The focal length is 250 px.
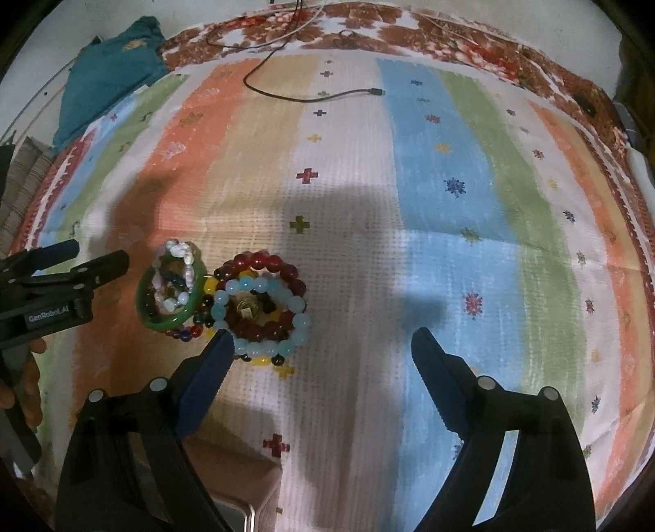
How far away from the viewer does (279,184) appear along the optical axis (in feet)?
0.74

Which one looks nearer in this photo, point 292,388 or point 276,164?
point 292,388

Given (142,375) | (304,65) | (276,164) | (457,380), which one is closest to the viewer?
(457,380)

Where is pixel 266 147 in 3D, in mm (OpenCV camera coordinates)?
(-66, -132, 248)

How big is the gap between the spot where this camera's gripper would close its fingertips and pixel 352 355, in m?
0.05

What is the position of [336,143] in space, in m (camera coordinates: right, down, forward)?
(0.010, -0.132, 0.244)

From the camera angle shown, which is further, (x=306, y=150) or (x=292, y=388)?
(x=306, y=150)

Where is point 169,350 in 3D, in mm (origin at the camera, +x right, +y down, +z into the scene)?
(-130, 68, 171)

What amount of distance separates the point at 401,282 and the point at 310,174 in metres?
0.13

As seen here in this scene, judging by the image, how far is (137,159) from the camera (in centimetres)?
26.0

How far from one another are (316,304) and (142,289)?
164mm

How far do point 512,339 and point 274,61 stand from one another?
543 mm

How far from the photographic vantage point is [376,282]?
0.18 metres

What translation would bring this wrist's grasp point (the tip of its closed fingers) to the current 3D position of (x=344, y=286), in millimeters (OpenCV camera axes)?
(12, -23, 55)

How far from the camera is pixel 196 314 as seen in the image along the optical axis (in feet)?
0.60

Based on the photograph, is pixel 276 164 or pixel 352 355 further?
pixel 276 164

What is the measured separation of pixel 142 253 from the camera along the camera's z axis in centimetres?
20.5

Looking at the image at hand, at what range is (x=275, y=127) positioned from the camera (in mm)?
261

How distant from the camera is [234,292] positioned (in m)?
0.18

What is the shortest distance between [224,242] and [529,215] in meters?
0.31

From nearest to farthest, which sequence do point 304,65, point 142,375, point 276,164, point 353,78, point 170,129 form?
point 142,375
point 276,164
point 170,129
point 353,78
point 304,65

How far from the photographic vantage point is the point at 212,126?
0.27 meters

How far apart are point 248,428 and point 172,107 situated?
472 millimetres

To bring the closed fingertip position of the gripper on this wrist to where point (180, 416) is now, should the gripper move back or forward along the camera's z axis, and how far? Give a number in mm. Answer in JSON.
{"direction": "back", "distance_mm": 70}

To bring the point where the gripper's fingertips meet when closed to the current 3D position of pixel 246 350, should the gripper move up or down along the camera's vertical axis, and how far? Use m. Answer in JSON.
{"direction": "down", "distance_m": 0.020}

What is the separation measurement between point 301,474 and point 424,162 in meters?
0.30

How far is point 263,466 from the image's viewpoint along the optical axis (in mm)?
133
